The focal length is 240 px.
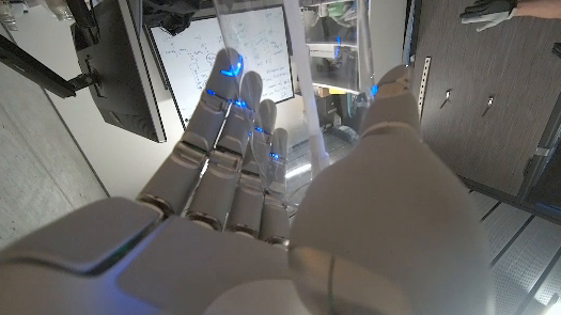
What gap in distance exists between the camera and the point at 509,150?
161.7 cm

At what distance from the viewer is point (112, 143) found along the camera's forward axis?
83.67 inches

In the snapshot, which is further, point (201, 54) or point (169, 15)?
point (201, 54)

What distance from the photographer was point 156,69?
203.6 centimetres

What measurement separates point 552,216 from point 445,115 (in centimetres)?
93.3

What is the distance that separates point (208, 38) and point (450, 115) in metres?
2.046

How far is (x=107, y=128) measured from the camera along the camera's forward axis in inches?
81.69

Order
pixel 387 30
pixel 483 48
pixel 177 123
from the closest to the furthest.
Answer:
pixel 483 48, pixel 387 30, pixel 177 123

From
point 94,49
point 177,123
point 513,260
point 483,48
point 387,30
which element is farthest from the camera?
point 177,123

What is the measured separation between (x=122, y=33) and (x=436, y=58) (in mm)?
2114

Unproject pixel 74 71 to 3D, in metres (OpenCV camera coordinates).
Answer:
(-1.568, -0.600, 1.903)

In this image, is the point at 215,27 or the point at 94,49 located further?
the point at 215,27

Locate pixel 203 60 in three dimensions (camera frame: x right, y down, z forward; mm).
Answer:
(-633, -734, 2036)

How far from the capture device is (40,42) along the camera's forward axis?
1770 millimetres

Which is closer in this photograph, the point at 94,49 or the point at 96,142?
the point at 94,49

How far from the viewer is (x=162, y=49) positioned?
1.867 metres

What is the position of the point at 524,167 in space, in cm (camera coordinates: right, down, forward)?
(166.9, 6.4, 156.7)

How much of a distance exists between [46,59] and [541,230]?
3598 millimetres

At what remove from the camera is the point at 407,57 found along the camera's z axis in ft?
6.892

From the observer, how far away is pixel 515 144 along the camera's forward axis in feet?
5.187

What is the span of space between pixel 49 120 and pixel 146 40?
841mm

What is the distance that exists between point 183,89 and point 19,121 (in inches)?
38.28

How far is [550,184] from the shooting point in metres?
1.511
